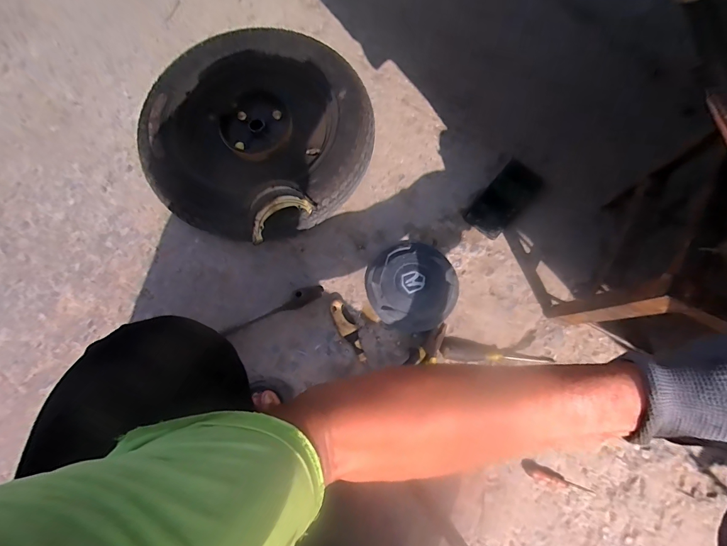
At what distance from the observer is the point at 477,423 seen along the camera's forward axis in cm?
24.2

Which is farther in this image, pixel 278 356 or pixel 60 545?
pixel 278 356

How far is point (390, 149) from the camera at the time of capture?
72.9 cm

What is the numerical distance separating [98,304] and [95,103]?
439 millimetres

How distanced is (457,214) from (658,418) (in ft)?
1.727

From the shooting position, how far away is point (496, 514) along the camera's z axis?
56.0 centimetres

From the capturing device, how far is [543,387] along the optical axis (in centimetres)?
23.5

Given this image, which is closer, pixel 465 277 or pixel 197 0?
pixel 465 277

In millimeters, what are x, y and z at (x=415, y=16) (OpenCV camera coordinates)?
(130, -643, 881)

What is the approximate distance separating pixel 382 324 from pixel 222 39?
2.172 feet

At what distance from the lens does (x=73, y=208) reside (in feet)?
2.303

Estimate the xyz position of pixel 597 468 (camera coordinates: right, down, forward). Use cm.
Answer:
(38.9, 32.7, 58.5)

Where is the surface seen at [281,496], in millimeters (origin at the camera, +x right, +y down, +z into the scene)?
(-46, 125, 196)

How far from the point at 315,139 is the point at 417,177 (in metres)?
0.220

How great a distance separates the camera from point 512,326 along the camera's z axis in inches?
24.92

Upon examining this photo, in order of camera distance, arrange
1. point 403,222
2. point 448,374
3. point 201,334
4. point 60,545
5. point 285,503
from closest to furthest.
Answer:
1. point 60,545
2. point 285,503
3. point 448,374
4. point 201,334
5. point 403,222

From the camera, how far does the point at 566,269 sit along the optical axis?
652mm

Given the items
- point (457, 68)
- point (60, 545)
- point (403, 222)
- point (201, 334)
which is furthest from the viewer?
point (457, 68)

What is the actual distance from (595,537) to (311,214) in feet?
2.300

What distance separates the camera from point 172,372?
0.944ft

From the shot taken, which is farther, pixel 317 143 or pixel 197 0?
pixel 197 0

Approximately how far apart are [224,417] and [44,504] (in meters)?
0.094

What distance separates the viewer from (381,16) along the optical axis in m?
0.854
